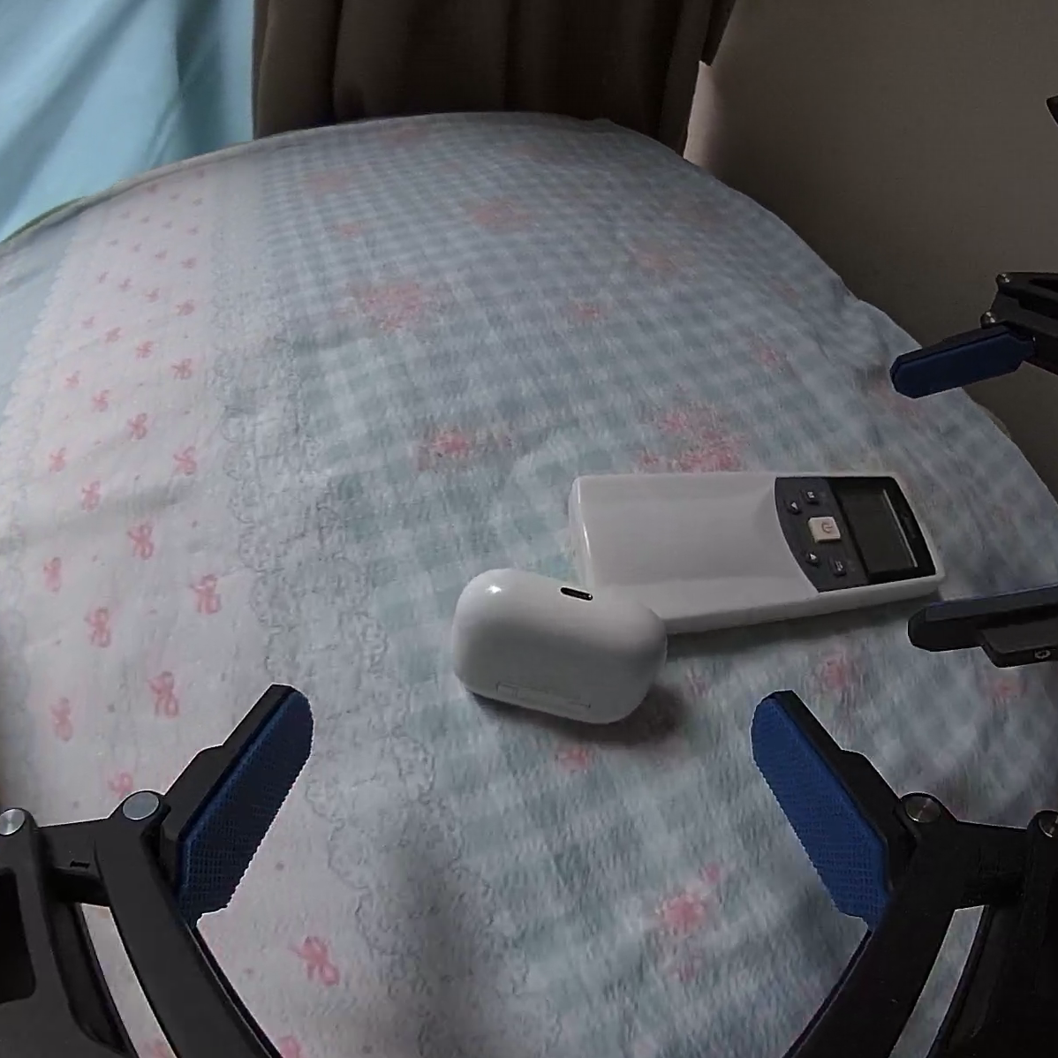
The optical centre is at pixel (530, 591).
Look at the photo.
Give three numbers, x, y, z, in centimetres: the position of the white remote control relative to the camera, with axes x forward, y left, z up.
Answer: [17.5, -7.2, -0.3]
